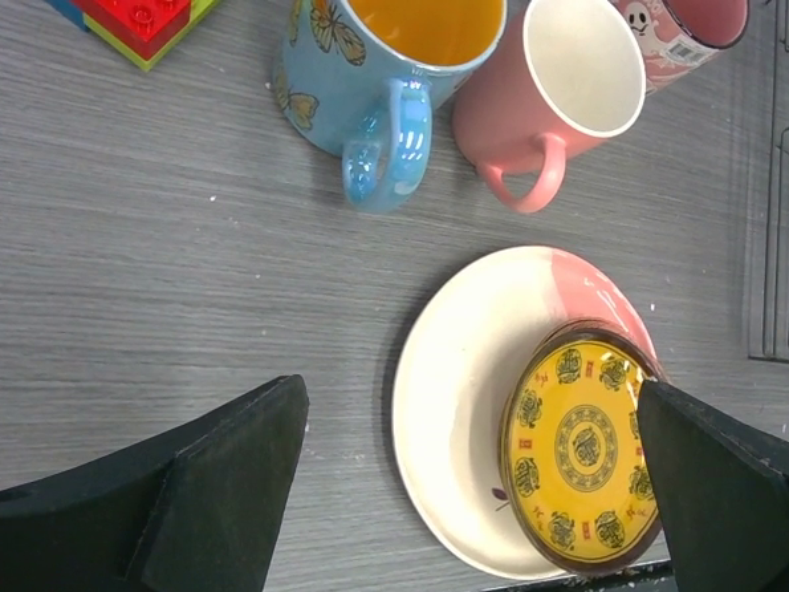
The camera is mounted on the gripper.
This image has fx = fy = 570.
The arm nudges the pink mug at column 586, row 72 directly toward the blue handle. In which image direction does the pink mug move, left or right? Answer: Left.
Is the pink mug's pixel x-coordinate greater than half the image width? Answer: Yes.
